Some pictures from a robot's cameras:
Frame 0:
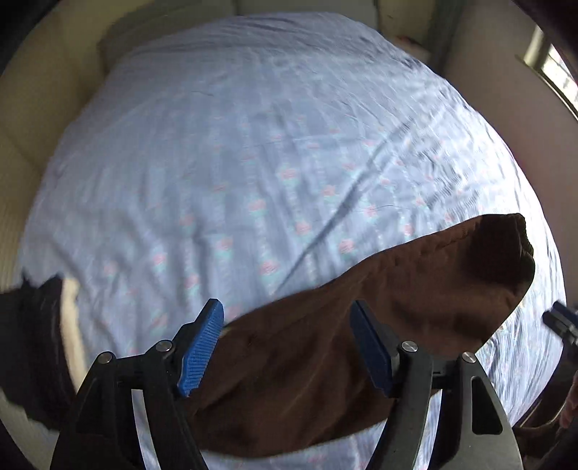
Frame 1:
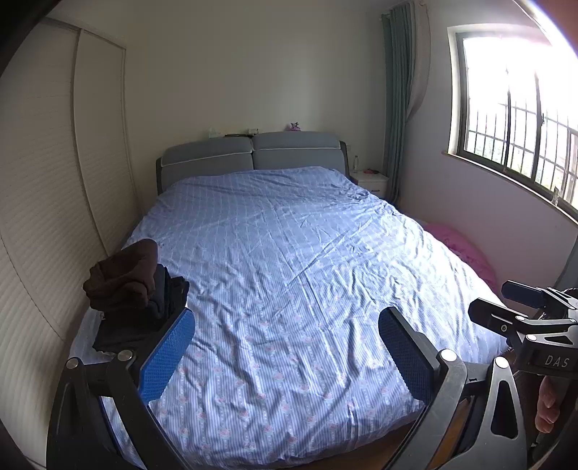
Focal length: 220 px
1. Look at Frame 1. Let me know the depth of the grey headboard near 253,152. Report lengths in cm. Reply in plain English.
I'd estimate 191.9 cm.
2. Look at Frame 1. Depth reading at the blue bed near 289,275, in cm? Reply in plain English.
Estimated at 78.6 cm.
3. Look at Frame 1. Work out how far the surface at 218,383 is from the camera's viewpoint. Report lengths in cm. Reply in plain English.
About 44.5 cm.
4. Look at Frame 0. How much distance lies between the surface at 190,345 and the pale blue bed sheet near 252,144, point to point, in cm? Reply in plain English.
roughly 31.3 cm
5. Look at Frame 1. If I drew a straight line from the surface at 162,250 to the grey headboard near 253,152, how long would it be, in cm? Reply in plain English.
Approximately 135.6 cm.
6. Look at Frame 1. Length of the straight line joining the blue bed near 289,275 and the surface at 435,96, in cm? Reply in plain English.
Around 210.2 cm, point to point.
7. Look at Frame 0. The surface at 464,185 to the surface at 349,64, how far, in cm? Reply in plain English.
Roughly 45.6 cm in a straight line.
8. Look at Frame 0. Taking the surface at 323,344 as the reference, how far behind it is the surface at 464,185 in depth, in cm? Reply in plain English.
Roughly 10.9 cm farther from the camera.
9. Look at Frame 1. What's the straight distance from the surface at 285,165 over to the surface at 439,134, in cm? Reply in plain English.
It's about 149.2 cm.
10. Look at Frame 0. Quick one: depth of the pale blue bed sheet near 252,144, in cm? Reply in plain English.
Roughly 31.7 cm from the viewpoint.
